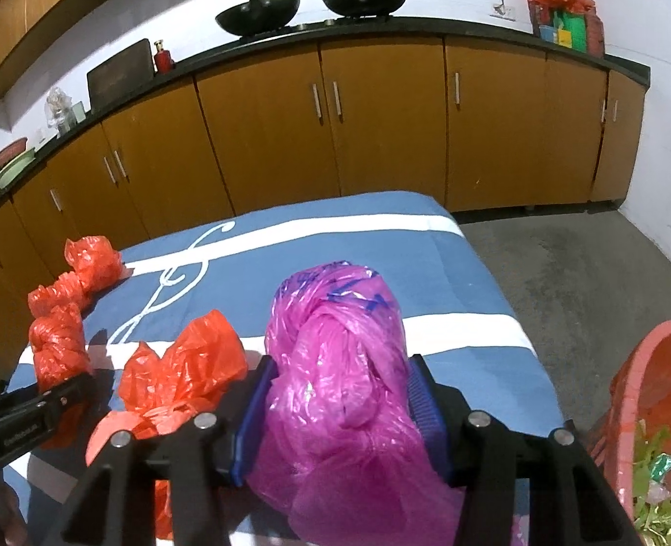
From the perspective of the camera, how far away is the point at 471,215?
1.163 meters

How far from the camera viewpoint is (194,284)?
26.5 cm

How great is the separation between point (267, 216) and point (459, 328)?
234mm

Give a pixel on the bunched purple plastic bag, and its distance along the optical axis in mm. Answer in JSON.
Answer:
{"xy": [339, 362], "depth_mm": 91}

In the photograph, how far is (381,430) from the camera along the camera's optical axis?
0.082 metres

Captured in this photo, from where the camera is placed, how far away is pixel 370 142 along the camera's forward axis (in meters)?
0.886

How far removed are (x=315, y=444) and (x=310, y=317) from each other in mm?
44

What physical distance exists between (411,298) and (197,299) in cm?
17.9

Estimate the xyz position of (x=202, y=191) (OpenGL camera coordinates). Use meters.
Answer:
(-0.456, 0.284, -0.936)

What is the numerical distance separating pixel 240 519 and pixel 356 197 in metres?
0.310

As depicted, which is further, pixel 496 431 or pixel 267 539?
pixel 267 539

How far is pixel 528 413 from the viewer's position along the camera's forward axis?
0.410ft

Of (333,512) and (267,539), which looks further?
(267,539)

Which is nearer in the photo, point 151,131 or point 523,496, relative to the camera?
point 523,496

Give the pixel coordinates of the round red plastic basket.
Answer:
(639, 362)

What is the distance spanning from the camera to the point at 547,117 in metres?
0.802

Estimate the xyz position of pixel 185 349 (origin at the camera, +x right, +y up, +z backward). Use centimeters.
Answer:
(-7.7, -3.8, -13.6)

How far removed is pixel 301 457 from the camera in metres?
0.076

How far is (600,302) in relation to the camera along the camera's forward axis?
0.717 meters
